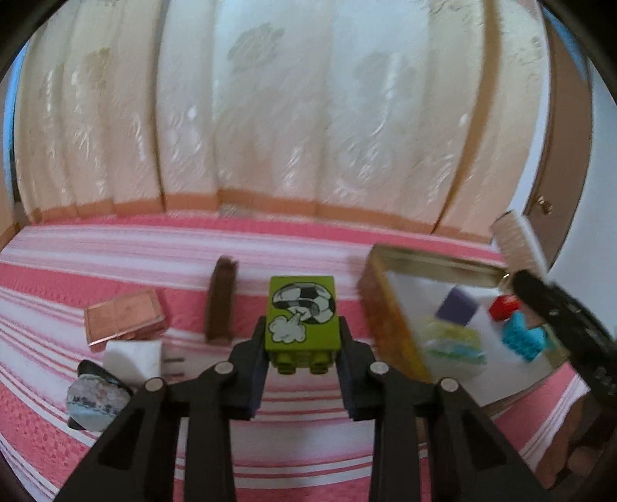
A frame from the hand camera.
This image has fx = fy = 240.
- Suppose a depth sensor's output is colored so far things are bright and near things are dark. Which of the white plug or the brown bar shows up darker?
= the white plug
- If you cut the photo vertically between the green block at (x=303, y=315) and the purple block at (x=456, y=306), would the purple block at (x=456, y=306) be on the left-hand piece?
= no
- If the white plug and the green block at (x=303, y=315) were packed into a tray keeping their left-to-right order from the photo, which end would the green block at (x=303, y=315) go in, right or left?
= right
